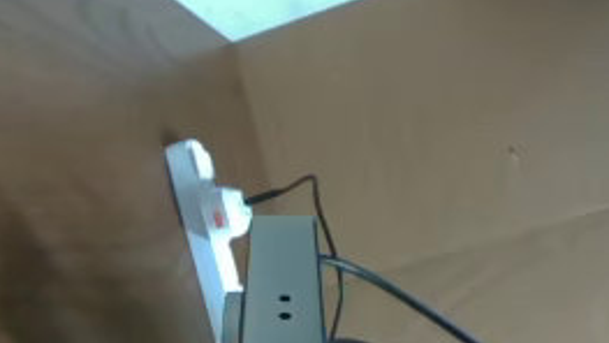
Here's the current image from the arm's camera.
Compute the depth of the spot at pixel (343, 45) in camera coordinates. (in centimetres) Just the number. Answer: 115.8
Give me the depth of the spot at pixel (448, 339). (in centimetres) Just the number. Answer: 109.3
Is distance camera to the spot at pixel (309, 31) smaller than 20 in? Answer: Nope.
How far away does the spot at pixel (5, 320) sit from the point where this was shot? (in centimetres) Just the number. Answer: 41.7
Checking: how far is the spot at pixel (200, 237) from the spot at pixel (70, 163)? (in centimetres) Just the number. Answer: 21.5
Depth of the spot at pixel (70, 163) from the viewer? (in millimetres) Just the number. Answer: 549
